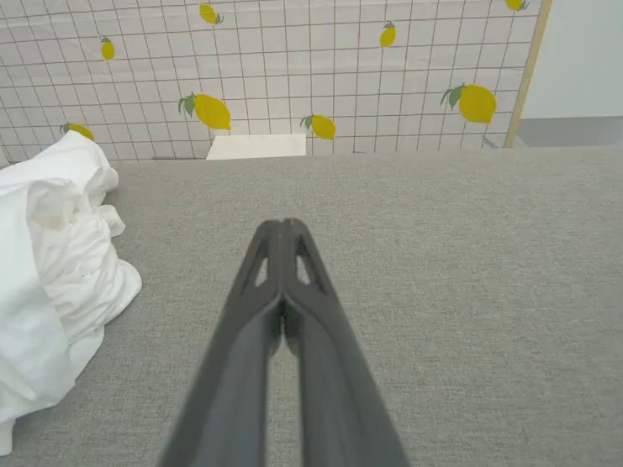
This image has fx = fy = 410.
- Could you work out the distance between point (181, 30) and point (134, 81)?
a. 9 cm
b. 17 cm
c. 3 cm
d. 5 cm
- b. 17 cm
- I need to know: is point (324, 236) nearer the camera than point (134, 81) is?
a. No
b. Yes
- b. Yes
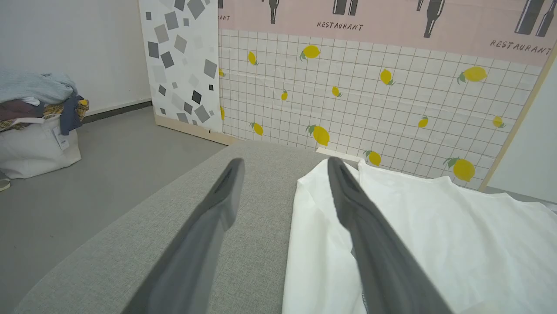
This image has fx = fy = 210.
- Could you work out the distance between the lemon-patterned screen at (370, 87) and the garment at (435, 227)?
a. 69 cm
b. 109 cm
- a. 69 cm
- I need to know: is the garment at (435, 227) nearer the camera than the lemon-patterned screen at (370, 87) is?
a. Yes
b. No
- a. Yes
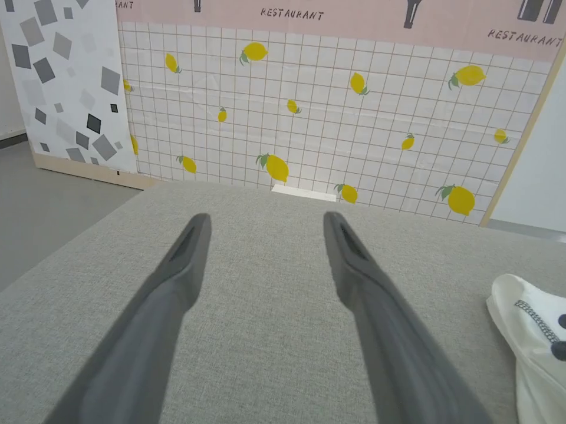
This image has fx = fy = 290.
- Could you work out the distance between the lemon-patterned grid panel at (322, 117) and the garment at (528, 360)?
a. 164 cm
b. 19 cm
c. 80 cm
d. 39 cm
- c. 80 cm
- I need to know: is the lemon-patterned grid panel at (322, 117) nearer the camera than the garment at (528, 360) is?
a. No
b. Yes
- a. No
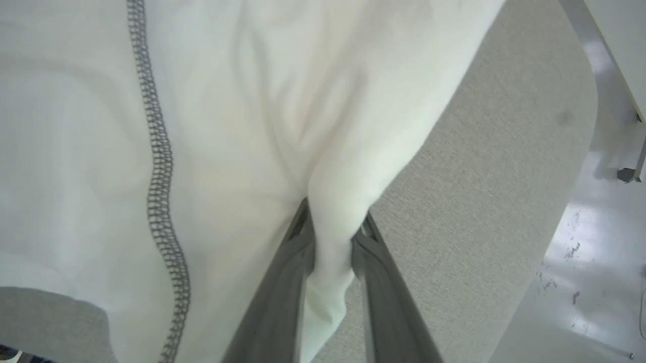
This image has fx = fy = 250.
- Could you work out the distance between point (126, 254) and point (504, 231)?
a. 26 cm
b. 13 cm
- a. 26 cm
- I need to know: is point (573, 86) nearer the camera than point (126, 254) is?
a. No
b. Yes
- a. No
